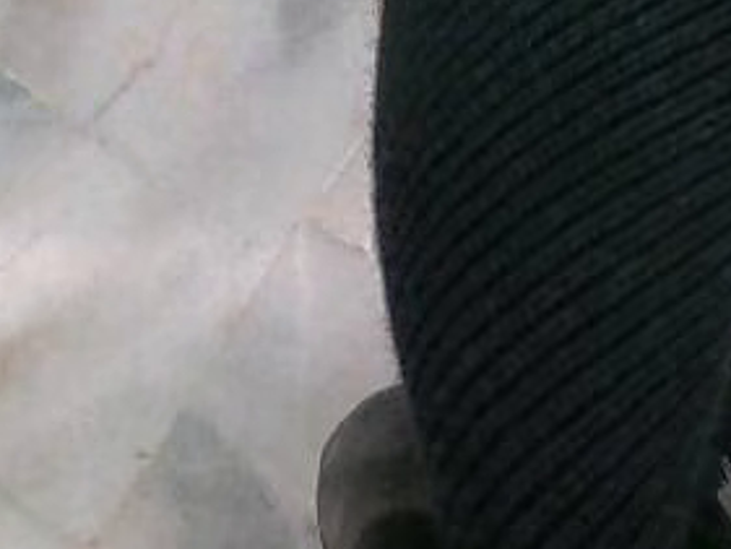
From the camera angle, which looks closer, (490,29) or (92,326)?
(490,29)

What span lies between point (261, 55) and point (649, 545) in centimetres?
85.6

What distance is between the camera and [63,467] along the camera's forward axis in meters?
0.814

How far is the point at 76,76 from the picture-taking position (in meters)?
0.890

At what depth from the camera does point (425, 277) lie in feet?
0.199

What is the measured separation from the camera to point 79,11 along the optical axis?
904 mm

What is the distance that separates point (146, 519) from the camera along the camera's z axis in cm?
80.0

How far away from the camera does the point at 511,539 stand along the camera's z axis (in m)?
0.057

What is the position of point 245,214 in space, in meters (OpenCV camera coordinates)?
(-0.093, -0.045, 0.852)

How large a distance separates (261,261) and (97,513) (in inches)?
9.13

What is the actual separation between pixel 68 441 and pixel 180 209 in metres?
0.201

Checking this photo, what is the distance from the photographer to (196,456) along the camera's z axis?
2.651 feet

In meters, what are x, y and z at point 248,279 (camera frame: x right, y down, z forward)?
(-0.091, 0.006, 0.839)

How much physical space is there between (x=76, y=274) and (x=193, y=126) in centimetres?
15.1

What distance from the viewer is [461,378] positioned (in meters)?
0.059

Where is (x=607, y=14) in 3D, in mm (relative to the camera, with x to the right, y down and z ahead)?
(14, -15, 62)

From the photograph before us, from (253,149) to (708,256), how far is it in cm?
81.8

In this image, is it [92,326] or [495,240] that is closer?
[495,240]

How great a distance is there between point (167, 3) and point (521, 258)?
34.83 inches

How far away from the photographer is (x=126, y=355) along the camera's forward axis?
832 mm
